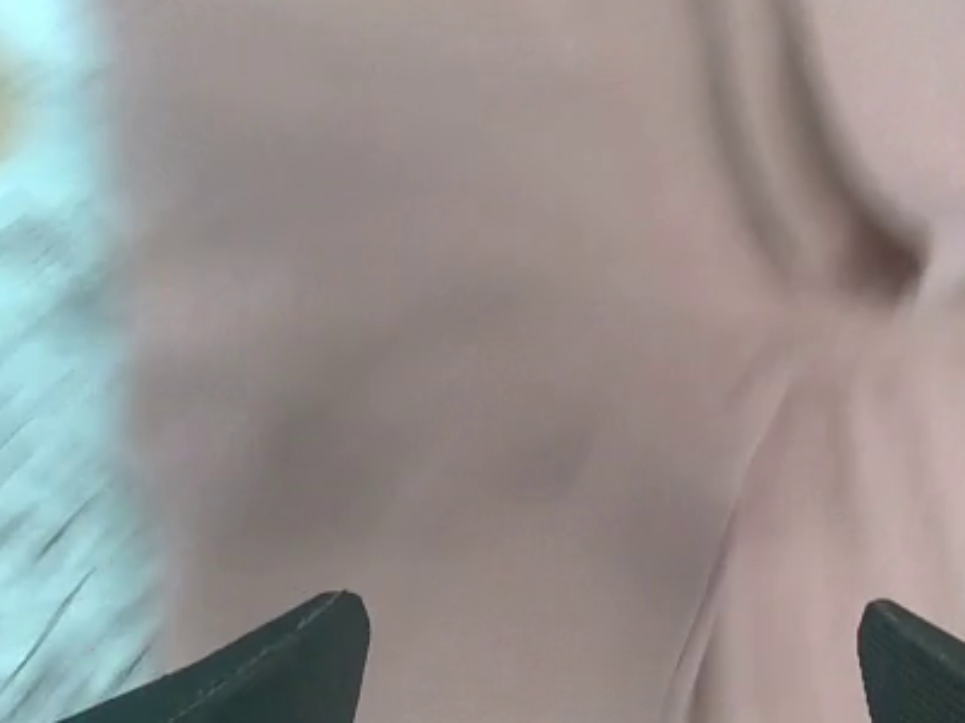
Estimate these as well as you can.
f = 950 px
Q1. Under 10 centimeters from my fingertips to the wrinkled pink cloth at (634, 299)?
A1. Yes.

